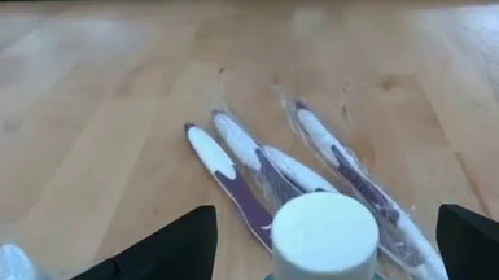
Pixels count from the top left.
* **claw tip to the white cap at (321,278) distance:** 29 mm
